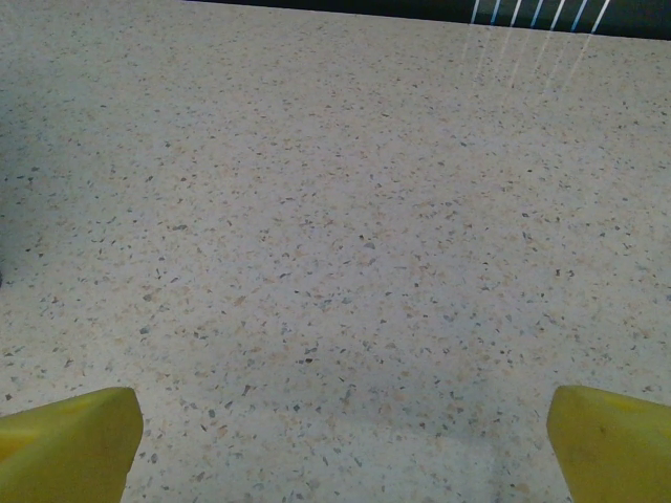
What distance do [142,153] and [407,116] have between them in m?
0.176

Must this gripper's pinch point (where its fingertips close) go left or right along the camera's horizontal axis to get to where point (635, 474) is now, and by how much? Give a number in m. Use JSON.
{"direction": "right", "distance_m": 0.049}

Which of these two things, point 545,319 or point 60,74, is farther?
point 60,74

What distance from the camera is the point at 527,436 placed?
6.14 inches

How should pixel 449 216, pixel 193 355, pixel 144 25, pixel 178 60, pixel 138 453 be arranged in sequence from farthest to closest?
pixel 144 25 → pixel 178 60 → pixel 449 216 → pixel 193 355 → pixel 138 453

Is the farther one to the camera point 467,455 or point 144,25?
point 144,25

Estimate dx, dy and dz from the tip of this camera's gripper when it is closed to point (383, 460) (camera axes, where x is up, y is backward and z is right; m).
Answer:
(-0.041, -0.057, 0.016)

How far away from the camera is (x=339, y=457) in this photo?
0.151 meters

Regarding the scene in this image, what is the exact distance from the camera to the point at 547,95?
0.304 m

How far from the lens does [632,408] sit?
0.077 meters

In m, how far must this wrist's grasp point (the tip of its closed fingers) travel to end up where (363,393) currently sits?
0.076

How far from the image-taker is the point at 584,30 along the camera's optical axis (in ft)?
1.251

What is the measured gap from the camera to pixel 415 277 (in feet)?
0.660

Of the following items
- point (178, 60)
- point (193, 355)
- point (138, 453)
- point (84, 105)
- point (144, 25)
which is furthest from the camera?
point (144, 25)

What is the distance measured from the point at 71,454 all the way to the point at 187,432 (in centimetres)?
8.9

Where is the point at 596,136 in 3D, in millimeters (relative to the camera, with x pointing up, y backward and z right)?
(80, -274, 175)

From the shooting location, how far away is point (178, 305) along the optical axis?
0.189 metres

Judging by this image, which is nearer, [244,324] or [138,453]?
[138,453]

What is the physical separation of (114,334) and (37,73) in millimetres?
256

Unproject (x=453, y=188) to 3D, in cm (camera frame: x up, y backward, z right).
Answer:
(4.0, -24.0, 6.8)

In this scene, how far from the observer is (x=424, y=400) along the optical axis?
16.4 cm

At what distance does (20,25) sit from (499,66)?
0.416 metres

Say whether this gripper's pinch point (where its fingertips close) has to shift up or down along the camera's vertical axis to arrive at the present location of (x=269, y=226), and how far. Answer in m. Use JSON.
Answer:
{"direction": "up", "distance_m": 0.050}

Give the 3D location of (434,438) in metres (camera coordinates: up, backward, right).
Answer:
(-0.070, -0.155, 0.037)

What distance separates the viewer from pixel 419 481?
0.146m

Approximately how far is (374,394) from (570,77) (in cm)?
30.4
